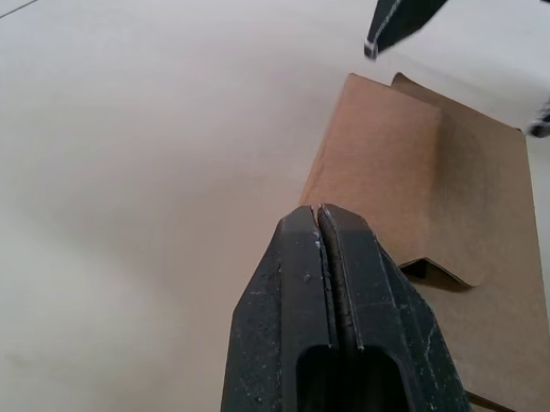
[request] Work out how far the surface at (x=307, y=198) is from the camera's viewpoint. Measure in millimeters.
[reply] Roughly 113 mm.
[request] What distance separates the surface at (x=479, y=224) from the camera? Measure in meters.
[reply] The camera is 0.111 m from the surface at (x=479, y=224).
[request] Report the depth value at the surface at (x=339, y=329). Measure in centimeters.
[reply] It's about 6.1 cm away.
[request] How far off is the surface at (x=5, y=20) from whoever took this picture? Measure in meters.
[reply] 0.245 m or so.
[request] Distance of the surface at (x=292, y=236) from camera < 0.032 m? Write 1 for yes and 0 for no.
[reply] 0
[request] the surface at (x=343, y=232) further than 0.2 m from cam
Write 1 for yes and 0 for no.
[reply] 0
